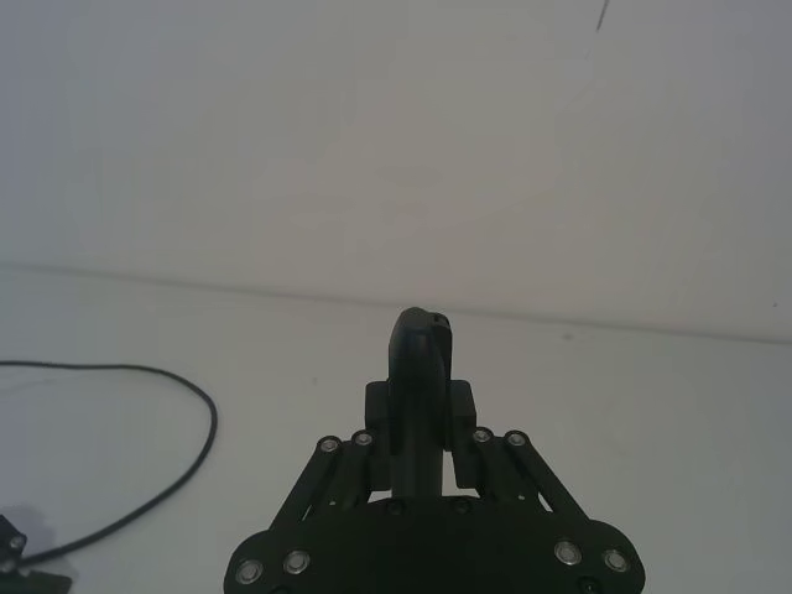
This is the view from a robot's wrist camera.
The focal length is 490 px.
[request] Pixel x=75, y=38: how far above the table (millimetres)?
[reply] Its height is 286 mm.
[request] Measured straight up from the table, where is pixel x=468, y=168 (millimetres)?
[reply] Its height is 164 mm.
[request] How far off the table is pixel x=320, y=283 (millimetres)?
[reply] It's 17 mm up.
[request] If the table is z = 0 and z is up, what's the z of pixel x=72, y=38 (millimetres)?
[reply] It's 286 mm up.
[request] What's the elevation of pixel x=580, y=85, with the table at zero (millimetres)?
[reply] It's 247 mm up.
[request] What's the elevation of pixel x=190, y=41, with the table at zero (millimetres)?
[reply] It's 283 mm up.
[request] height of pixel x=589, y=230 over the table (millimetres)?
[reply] It's 107 mm up.
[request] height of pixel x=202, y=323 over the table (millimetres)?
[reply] It's 0 mm up.
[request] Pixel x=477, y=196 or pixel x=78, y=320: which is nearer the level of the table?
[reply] It's pixel x=78, y=320.
